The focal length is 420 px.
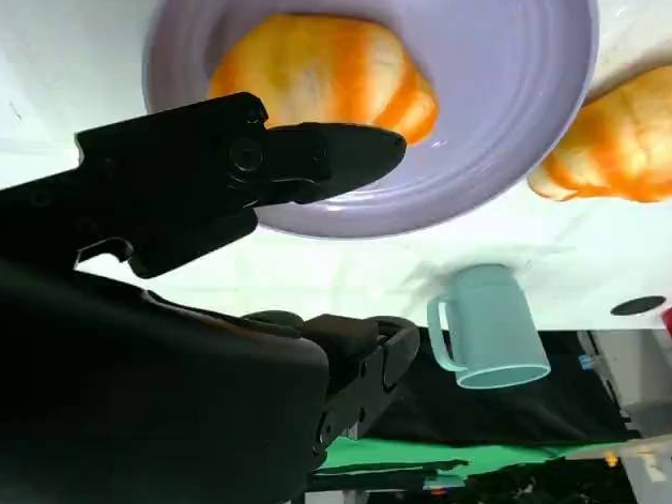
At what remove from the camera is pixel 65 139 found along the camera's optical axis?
219 millimetres

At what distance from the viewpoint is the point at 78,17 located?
0.550 feet

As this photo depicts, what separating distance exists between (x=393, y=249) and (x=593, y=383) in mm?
816

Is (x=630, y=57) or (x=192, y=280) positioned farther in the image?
(x=192, y=280)

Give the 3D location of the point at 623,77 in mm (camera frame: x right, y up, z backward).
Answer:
(147, 90, -213)

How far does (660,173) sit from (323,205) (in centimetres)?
18.3

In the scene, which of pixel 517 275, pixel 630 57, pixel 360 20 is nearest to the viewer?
pixel 360 20

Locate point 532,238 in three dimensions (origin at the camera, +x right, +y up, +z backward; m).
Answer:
(0.163, 0.012, -0.346)

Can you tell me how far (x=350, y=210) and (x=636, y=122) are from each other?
6.23 inches

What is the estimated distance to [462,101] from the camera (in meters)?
0.214

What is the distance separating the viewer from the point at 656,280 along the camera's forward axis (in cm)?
43.7

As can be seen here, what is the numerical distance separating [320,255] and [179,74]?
18.9 centimetres

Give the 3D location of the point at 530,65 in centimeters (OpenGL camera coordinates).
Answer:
(9.0, 8.7, -19.4)

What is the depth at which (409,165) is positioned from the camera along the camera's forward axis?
9.92 inches

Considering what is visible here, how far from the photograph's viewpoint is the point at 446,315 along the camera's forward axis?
392 millimetres

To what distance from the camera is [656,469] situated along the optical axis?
77.15 inches

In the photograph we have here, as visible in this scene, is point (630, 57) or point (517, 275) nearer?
point (630, 57)

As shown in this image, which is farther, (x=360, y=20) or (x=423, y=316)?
(x=423, y=316)

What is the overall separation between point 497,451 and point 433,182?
747 millimetres

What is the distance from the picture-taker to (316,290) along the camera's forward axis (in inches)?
15.62

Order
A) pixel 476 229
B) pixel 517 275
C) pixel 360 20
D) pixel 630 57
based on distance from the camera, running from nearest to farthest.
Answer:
1. pixel 360 20
2. pixel 630 57
3. pixel 476 229
4. pixel 517 275

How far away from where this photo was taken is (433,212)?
0.884ft

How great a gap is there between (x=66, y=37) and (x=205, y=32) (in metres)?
0.059
